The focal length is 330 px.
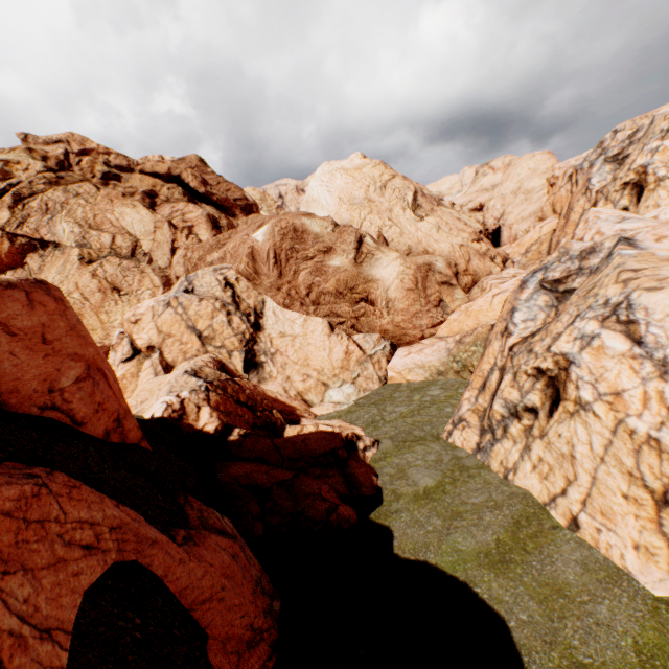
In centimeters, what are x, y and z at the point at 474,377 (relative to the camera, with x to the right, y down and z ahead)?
(604, 188, 1448)

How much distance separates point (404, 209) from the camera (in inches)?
1255

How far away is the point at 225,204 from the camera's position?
43.2 m

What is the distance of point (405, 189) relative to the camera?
32.1m

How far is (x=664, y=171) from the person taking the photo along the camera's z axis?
23.5 m

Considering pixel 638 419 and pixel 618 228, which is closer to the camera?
pixel 638 419

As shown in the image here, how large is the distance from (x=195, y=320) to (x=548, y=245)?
41.1 meters

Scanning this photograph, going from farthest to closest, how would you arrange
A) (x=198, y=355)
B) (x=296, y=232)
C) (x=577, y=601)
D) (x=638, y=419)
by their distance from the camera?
1. (x=296, y=232)
2. (x=198, y=355)
3. (x=638, y=419)
4. (x=577, y=601)

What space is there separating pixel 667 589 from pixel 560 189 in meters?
53.9

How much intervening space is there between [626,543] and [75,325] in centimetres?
1351

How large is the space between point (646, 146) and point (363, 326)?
25.2m

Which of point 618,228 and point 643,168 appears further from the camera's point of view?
point 643,168

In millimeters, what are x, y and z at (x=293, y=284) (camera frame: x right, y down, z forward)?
(-3231, -3885, 26172)

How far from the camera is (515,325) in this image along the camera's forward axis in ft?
41.7

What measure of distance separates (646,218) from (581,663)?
51.1 ft

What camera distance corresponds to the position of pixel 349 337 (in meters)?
25.8

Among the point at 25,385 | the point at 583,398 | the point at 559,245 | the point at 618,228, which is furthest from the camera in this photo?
the point at 559,245

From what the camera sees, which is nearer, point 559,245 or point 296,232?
point 296,232

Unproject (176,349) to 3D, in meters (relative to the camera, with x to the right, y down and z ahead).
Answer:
(-11.60, 1.11, 24.50)

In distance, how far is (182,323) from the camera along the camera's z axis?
2462 cm

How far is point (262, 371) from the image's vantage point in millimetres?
24625

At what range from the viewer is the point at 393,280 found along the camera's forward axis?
84.8ft

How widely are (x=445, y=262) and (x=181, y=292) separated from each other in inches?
842
